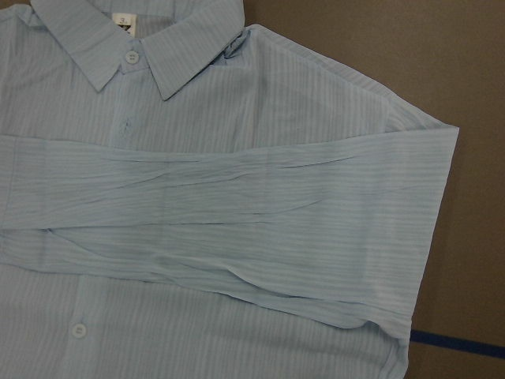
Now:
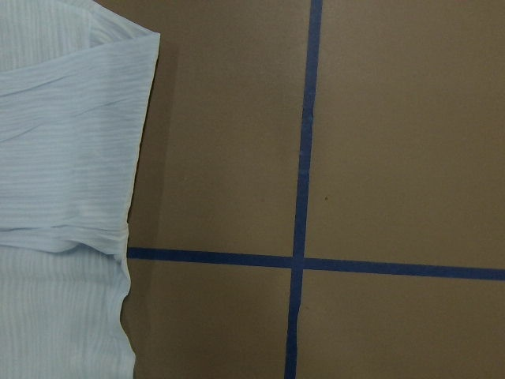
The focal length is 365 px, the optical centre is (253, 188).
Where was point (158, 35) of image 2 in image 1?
[457, 129]
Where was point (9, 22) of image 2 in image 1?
[309, 100]
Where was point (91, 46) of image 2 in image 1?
[386, 131]
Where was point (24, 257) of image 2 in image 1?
[303, 326]
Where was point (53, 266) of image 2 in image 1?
[331, 340]
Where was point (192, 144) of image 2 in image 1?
[477, 236]
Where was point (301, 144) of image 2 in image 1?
out of view
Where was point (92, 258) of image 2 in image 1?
[371, 338]
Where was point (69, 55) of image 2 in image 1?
[363, 137]
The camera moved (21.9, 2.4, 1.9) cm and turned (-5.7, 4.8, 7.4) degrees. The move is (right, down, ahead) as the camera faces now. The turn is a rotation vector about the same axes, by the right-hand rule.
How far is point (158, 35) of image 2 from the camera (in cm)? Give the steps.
In image 1: (457, 129)
Lens distortion: small
Corrected for the turn = (457, 129) rotated by (5.7, -4.8, -7.4) degrees = (412, 71)
Parallax in x = 412 - 158 = 254 px
Pixels from centre = 412 - 253 = 159 px
Depth = (focal length · move right - pixels from centre · move ahead) / parallax = (365 · 21.9 - 159 · 1.9) / 254 = (7993.5 - 302.1) / 254 = 7691.4 / 254 = 30.3 cm
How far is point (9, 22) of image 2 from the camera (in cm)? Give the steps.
In image 1: (309, 100)
Lens distortion: small
Corrected for the turn = (309, 100) rotated by (5.7, -4.8, -7.4) degrees = (265, 57)
Parallax in x = 265 - 9 = 256 px
Pixels from centre = 265 - 253 = 12 px
Depth = (focal length · move right - pixels from centre · move ahead) / parallax = (365 · 21.9 - 12 · 1.9) / 256 = (7993.5 - 22.8) / 256 = 7970.7 / 256 = 31.1 cm
